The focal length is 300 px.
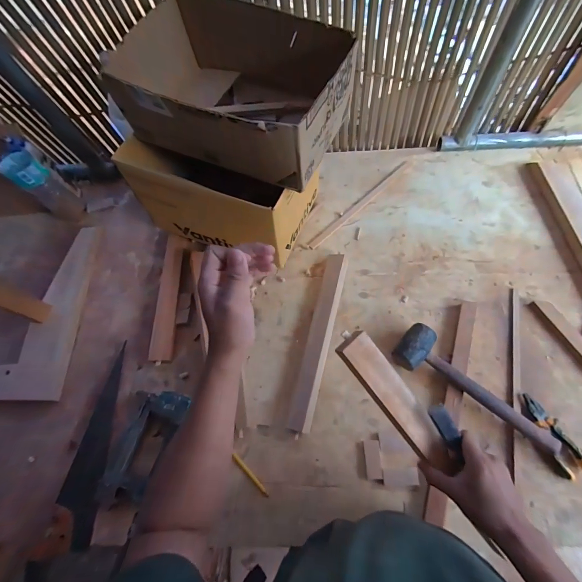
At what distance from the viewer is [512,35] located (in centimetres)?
58.4

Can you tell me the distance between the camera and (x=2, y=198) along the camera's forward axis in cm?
97.4

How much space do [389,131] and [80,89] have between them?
861mm

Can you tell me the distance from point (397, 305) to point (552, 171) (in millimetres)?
585

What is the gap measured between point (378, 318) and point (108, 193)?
904 mm

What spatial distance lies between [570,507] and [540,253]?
1.750 ft

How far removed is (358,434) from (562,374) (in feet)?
1.467

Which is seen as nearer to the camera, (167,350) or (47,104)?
(167,350)

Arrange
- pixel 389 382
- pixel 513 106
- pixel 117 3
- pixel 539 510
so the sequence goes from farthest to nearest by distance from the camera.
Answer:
pixel 513 106 > pixel 117 3 > pixel 539 510 > pixel 389 382

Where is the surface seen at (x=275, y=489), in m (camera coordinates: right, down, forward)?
(-0.028, 0.385, 0.582)

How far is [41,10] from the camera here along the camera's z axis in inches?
25.78

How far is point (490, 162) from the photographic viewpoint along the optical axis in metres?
0.820

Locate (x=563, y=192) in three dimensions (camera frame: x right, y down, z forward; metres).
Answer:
(0.713, -0.256, 0.744)

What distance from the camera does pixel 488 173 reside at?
2.666ft

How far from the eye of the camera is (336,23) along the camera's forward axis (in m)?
0.669

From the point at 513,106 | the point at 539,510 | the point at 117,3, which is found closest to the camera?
the point at 539,510

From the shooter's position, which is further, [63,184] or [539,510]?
[63,184]

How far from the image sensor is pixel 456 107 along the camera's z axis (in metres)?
0.832

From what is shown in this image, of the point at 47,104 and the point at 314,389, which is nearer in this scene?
the point at 314,389

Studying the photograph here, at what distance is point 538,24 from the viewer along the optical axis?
0.626 m

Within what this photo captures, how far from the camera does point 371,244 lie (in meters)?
0.777

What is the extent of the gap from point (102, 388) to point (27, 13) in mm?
815

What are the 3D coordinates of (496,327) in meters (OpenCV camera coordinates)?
(0.470, 0.084, 0.658)
